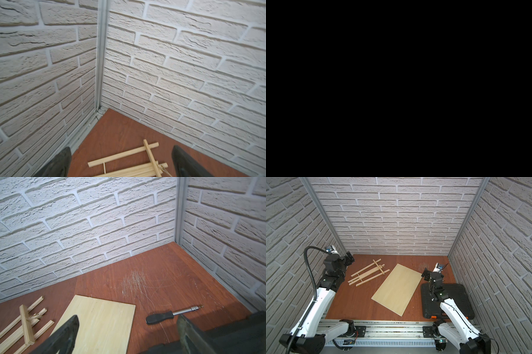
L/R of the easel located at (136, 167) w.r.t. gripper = right
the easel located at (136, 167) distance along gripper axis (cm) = 18.6
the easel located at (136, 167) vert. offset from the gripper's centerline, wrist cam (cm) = down 37.7
